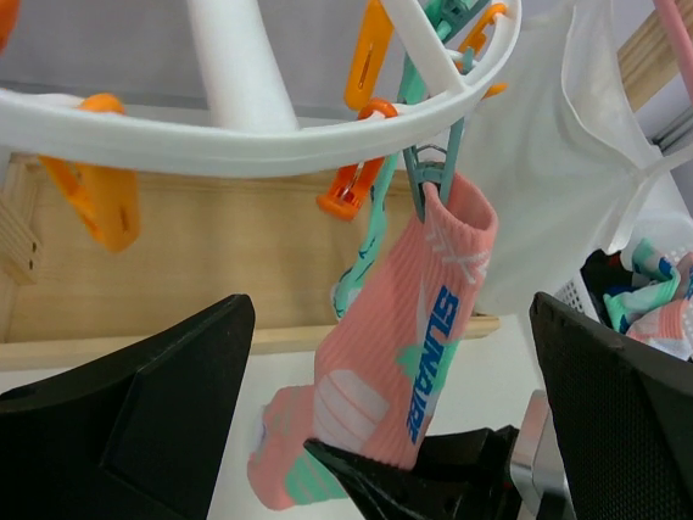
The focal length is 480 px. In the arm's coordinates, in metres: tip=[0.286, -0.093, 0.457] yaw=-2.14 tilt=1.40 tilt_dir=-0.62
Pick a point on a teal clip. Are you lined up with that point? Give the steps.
Teal clip: at (429, 177)
Spot straight below the gripper: (315, 401)
Error right in the image ≈ 0.023 m
Error up in the image ≈ 0.069 m
Image right, in the arm's axes = (cos(yaw), sin(yaw)) = (cos(-2.14), sin(-2.14)) = (-0.539, -0.842)
Image up, in the arm's axes = (-sin(yaw), cos(yaw)) = (0.842, -0.539)
Move = error right * image right + error up * image up = 0.023 * (-0.539, -0.842) + 0.069 * (0.842, -0.539) = (0.046, -0.057) m
New position = tip + move = (0.286, -0.093) + (0.046, -0.057) = (0.332, -0.150) m
Length of the move = sqrt(0.046^2 + (-0.057)^2) = 0.073 m
Lined up (within 0.02 m)? 0.073 >= 0.02, so no
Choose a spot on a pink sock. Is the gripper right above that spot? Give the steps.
Pink sock: at (402, 341)
Spot straight below the gripper: (315, 401)
Error right in the image ≈ 0.033 m
Error up in the image ≈ 0.020 m
Image right, in the arm's axes = (cos(yaw), sin(yaw)) = (cos(-2.14), sin(-2.14)) = (-0.539, -0.842)
Image up, in the arm's axes = (-sin(yaw), cos(yaw)) = (0.842, -0.539)
Move = error right * image right + error up * image up = 0.033 * (-0.539, -0.842) + 0.020 * (0.842, -0.539) = (-0.001, -0.039) m
New position = tip + move = (0.286, -0.093) + (-0.001, -0.039) = (0.285, -0.132) m
Length of the move = sqrt((-0.001)^2 + (-0.039)^2) = 0.039 m
Lined up (within 0.02 m)? 0.039 >= 0.02, so no
